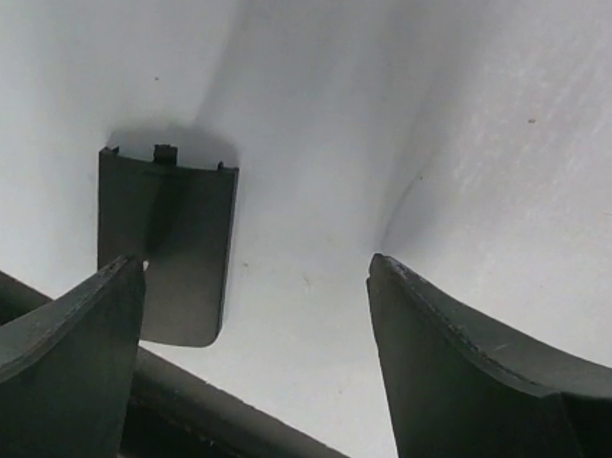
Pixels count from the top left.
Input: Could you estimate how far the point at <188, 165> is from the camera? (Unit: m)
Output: 0.152 m.
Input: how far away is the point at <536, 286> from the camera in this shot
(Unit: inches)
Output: Roughly 6.2 in from the viewpoint.
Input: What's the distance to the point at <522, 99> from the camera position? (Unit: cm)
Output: The point at <522, 99> sits about 14.0 cm away.
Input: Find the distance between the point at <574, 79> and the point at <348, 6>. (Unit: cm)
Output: Just about 5.7 cm.
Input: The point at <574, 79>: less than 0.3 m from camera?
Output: Yep.
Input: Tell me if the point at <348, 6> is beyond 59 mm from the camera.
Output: Yep.
